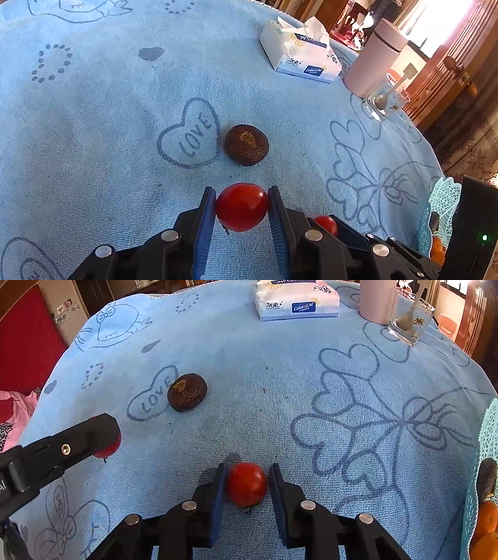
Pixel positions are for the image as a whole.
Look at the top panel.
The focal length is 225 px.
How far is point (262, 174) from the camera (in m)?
0.203
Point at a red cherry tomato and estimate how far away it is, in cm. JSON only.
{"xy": [241, 206], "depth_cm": 11.4}
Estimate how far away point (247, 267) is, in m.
0.146
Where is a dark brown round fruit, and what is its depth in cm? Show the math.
Position in the image: (246, 145)
Edge pixels: (228, 130), (263, 159)
Apparent span = sqrt((263 - 228)**2 + (159 - 130)**2) = 45 px
Physical span ~ 4.0 cm
Depth = focal length * physical span / apparent span = 225 * 4.0 / 45 = 20.0 cm
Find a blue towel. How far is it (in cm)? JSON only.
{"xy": [97, 99], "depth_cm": 17.9}
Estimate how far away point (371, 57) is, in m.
0.337
